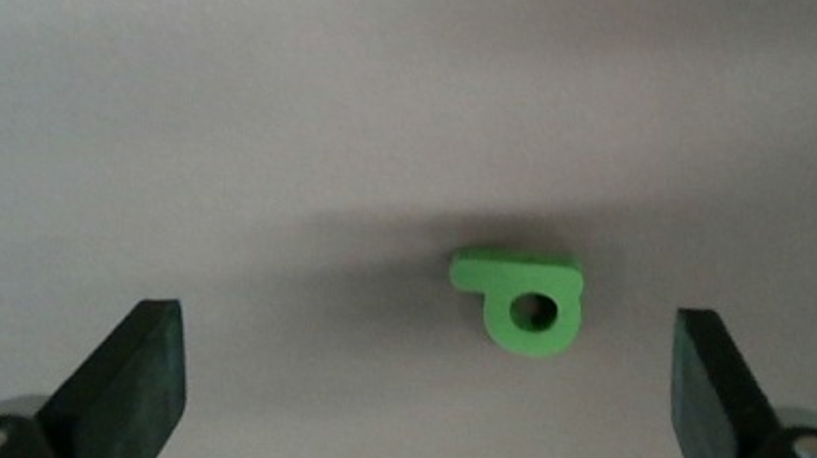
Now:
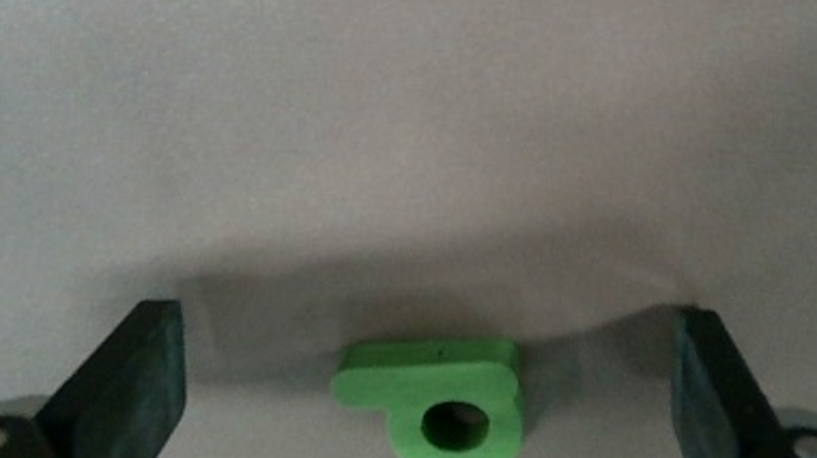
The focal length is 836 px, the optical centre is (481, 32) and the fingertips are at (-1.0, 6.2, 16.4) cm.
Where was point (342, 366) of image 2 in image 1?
[460, 257]
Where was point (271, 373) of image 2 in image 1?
[404, 262]
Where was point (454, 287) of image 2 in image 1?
[545, 217]
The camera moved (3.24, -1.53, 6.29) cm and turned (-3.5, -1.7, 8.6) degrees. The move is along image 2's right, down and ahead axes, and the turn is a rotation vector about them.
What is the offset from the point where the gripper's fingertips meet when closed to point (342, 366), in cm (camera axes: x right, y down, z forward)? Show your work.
Same point in image 1: (460, 257)
Lens distortion: small
Corrected for the turn = (460, 257) rotated by (3.5, 1.7, -8.6) degrees = (514, 202)
Disparity in x = 514 − 342 = 172 px
Pixels from centre = 514 − 481 = 33 px
Depth = (focal length × move right − pixels from centre × move ahead) ÷ disparity = (836 × 3.24 − 33 × 6.29) ÷ 172 = (2708.64 − 207.57) ÷ 172 = 2501.07 ÷ 172 = 14.5 cm
Right of the camera = (x − centre x) × depth ÷ focal length = (342 − 481) × 14.5 ÷ 836 = -2.4 cm
Down from the camera = (y − centre y) × depth ÷ focal length = (366 − 32) × 14.5 ÷ 836 = 5.8 cm
Offset = (right, down, depth) − fingertips = (-2.4, 5.8, 14.5) − (-1.0, 6.2, 16.4) = (-1.4, -0.4, -1.9) cm
Would the fingertips close on that exact spot? yes
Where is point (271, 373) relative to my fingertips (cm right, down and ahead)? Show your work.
Same point in image 1: (404, 262)
Lens distortion: small
Corrected for the turn = (404, 262) rotated by (3.5, 1.7, -8.6) degrees = (461, 215)
Disparity in x = 461 − 271 = 190 px
Pixels from centre = 461 − 481 = -20 px
Depth = (focal length × move right − pixels from centre × move ahead) ÷ disparity = (836 × 3.24 − (-20) × 6.29) ÷ 190 = (2708.64 − (-125.8)) ÷ 190 = 2834.44 ÷ 190 = 14.9 cm
Right of the camera = (x − centre x) × depth ÷ focal length = (271 − 481) × 14.9 ÷ 836 = -3.7 cm
Down from the camera = (y − centre y) × depth ÷ focal length = (373 − 32) × 14.9 ÷ 836 = 6.1 cm
Offset = (right, down, depth) − fingertips = (-3.7, 6.1, 14.9) − (-1.0, 6.2, 16.4) = (-2.7, -0.1, -1.5) cm
Would the fingertips close on that exact spot? maybe
